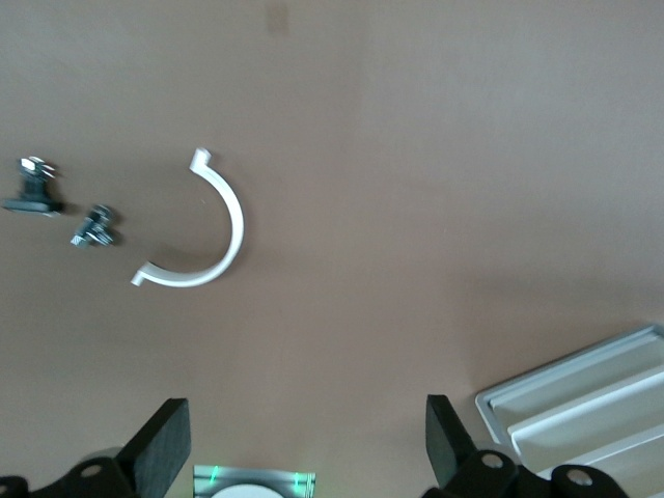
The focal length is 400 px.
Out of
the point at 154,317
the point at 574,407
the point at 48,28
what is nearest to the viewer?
the point at 48,28

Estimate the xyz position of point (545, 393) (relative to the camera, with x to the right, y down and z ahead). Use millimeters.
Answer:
(290, 194, 552)

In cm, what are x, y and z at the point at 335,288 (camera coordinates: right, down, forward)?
(0.1, 4.7, 54.0)

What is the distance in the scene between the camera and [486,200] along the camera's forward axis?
0.505 meters

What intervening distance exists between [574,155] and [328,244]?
32.2 centimetres

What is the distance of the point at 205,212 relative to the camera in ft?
1.645

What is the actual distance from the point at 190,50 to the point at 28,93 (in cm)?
19.3

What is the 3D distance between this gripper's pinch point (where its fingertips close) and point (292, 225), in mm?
362

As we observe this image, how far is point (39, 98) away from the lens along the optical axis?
454 mm

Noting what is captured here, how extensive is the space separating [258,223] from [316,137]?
0.129m

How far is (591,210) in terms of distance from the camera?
0.511m

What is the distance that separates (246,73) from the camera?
0.451m

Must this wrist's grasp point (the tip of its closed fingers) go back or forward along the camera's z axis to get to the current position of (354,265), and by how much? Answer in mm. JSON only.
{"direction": "forward", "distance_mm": 365}

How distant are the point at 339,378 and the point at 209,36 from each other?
468mm

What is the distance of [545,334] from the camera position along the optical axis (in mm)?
568

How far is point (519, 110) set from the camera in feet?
1.542

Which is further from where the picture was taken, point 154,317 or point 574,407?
point 154,317

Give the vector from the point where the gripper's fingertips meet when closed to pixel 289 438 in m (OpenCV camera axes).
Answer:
(-0.060, 0.224, 0.456)

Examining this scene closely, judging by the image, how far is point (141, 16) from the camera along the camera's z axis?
43.0cm

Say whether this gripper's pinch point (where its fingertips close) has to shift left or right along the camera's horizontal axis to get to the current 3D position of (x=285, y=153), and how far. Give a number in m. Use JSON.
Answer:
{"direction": "left", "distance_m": 0.049}

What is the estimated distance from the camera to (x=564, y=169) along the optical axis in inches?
19.43

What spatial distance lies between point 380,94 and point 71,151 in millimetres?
371

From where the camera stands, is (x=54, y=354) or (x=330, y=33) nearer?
(x=330, y=33)

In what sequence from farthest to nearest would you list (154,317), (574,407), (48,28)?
(154,317) > (574,407) > (48,28)

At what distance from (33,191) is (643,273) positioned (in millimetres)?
786

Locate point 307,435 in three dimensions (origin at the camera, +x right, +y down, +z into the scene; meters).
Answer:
(-0.043, 0.281, 0.619)

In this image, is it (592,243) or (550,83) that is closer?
(550,83)
